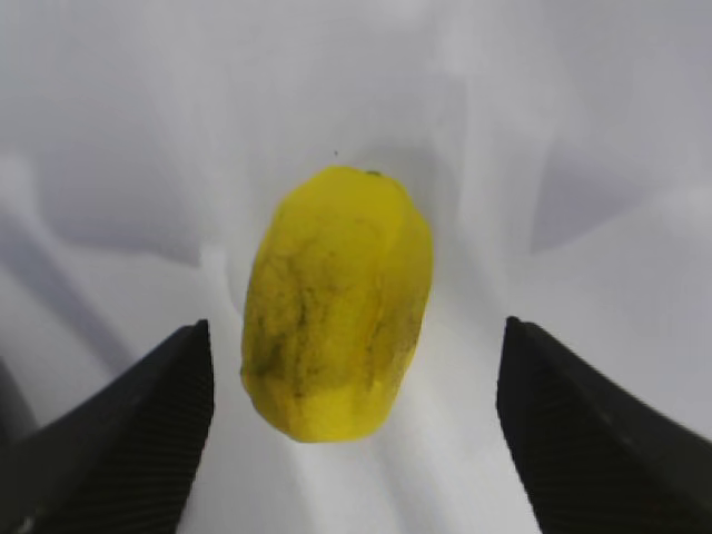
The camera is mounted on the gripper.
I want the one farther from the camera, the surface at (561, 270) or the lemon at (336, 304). the surface at (561, 270)
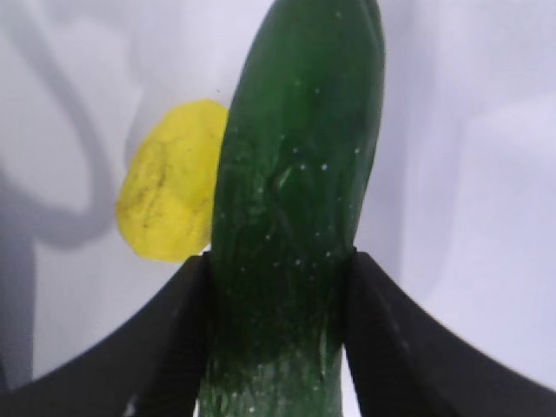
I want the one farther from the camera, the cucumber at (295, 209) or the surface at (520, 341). the surface at (520, 341)
